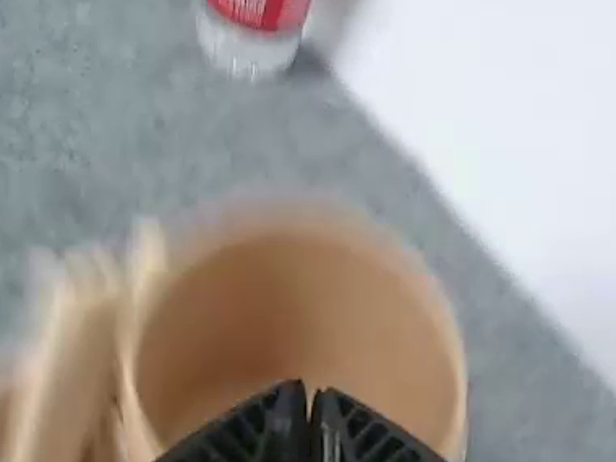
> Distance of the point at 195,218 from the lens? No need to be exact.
41 centimeters
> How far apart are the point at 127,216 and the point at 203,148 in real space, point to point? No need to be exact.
7 centimeters
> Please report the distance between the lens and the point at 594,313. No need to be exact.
41 centimeters
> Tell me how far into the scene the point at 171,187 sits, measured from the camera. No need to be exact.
42 centimeters
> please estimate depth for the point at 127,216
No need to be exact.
40 centimeters
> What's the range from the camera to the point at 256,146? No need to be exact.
46 centimeters
